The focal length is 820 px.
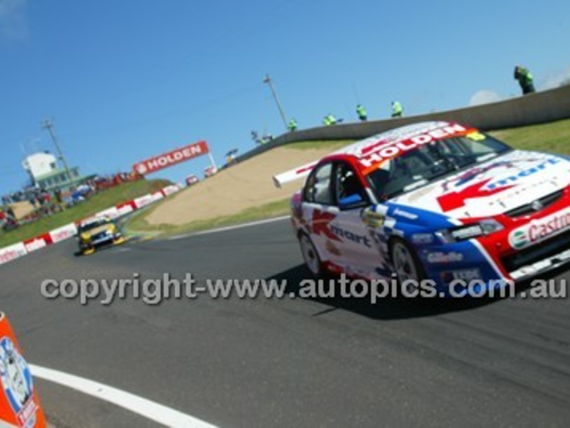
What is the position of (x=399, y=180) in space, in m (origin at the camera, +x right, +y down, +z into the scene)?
(1.05, -0.31, 7.47)

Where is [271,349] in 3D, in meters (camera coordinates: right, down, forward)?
(-0.12, 1.18, 7.15)

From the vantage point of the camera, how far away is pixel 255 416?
5515 mm

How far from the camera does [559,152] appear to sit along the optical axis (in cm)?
1594

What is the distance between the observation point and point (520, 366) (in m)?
5.12

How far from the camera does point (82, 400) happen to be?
7.09 metres

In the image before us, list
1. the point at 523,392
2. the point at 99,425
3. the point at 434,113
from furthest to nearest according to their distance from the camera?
the point at 434,113 > the point at 99,425 > the point at 523,392

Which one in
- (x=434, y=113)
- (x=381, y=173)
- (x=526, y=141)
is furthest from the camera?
(x=434, y=113)

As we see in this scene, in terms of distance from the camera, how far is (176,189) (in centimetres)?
6533

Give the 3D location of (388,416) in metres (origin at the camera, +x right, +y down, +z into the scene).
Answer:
(0.62, 1.22, 4.92)

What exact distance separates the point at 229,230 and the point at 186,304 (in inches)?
387

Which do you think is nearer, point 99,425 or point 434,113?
point 99,425

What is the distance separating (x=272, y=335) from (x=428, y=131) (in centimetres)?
250

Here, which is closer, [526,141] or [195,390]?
[195,390]

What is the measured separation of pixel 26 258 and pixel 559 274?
30.0 metres

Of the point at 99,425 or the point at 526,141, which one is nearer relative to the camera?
the point at 99,425

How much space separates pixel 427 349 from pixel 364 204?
185 cm

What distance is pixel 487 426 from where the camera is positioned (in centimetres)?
439

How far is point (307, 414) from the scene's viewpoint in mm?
5330

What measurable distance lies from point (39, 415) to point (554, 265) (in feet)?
13.0

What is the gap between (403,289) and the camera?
7095 millimetres

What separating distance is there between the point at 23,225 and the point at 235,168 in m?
19.1

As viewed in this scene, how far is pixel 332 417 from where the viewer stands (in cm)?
516
